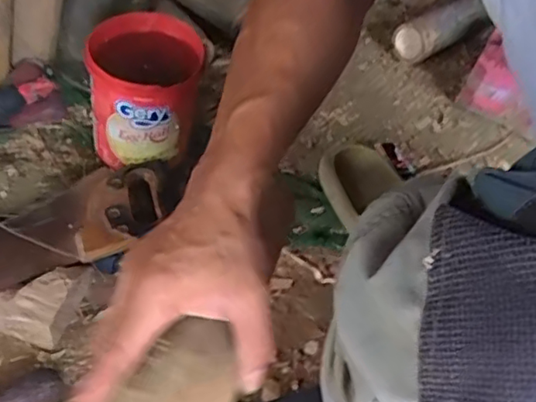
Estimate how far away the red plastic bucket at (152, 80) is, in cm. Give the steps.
Edge pixels: (142, 11), (142, 162)
Actual size ≈ 19.4 cm
Size in pixels = 162 - 11 = 151 px
Focal length ≈ 600 px
Depth = focal length * actual size / size in pixels = 600 * 19.4 / 151 = 77.1 cm
